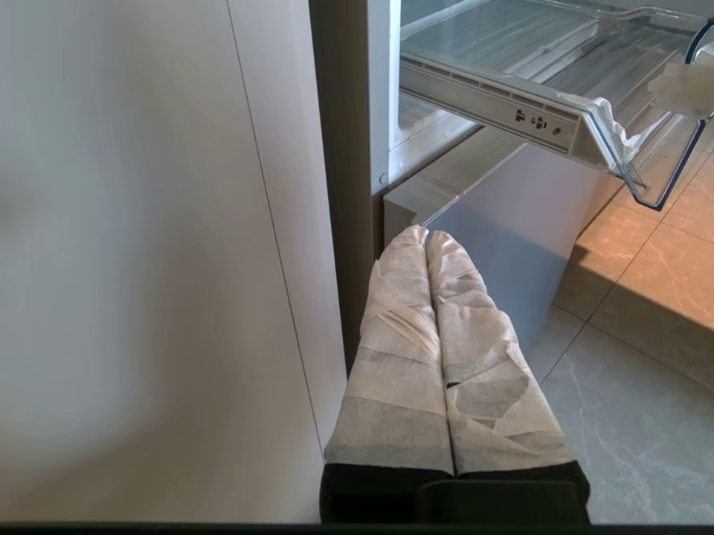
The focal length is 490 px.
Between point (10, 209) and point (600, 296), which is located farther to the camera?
point (600, 296)

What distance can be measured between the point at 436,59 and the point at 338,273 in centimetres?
25.9

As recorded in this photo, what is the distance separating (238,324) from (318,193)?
5.46 inches

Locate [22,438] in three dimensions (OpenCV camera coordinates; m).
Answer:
(-0.225, 0.115, 0.338)

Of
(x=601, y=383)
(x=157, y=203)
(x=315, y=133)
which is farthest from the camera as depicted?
(x=601, y=383)

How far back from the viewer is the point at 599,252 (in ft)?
4.83

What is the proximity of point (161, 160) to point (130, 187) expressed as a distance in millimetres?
25

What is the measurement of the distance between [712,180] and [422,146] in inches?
67.07

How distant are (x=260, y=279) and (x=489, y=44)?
1.305ft

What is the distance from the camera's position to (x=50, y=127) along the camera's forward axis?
258mm

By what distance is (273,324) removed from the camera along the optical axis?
0.49m

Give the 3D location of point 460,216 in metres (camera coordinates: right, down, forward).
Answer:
(0.103, -0.052, 0.495)

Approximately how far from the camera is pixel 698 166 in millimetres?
1746

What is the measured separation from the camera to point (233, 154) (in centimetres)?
35.0

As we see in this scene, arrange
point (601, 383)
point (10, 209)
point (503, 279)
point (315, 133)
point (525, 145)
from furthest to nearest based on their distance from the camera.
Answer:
point (601, 383)
point (503, 279)
point (525, 145)
point (315, 133)
point (10, 209)

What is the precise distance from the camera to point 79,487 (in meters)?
0.40

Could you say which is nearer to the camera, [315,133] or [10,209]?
[10,209]

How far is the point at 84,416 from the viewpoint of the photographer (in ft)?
1.21

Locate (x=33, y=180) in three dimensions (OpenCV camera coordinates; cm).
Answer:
(-17.0, -4.6, 26.5)

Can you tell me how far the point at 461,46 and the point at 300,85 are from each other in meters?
0.26

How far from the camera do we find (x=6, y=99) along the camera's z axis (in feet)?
0.78

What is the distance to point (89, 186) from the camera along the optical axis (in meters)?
0.29

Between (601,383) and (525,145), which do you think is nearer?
(525,145)
